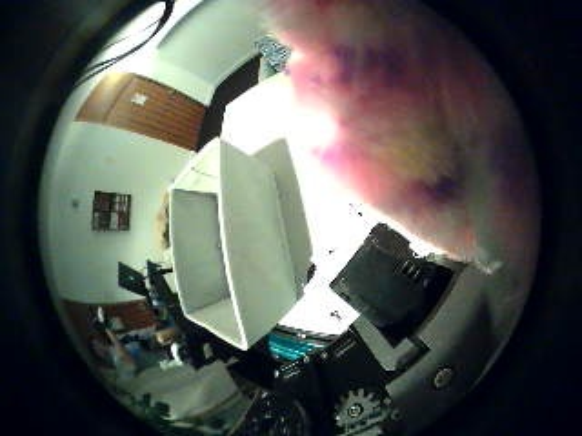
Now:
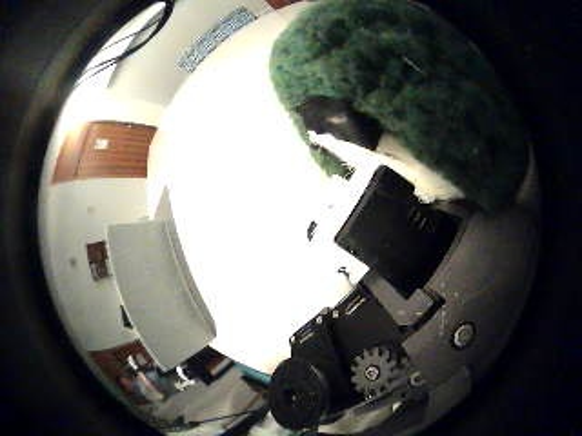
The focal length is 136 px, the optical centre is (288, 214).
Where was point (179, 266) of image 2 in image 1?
[281, 214]
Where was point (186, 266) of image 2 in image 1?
[301, 212]
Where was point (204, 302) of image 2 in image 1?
[314, 252]
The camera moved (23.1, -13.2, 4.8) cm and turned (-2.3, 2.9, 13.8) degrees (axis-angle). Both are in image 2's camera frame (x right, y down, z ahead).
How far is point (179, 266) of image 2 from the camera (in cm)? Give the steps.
Same point in image 1: (281, 214)
Lens distortion: too large to triangulate
Estimated depth ≈ 25.9 cm
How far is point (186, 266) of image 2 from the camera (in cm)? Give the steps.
Same point in image 1: (301, 212)
Lens distortion: too large to triangulate
Estimated depth ≈ 24.1 cm
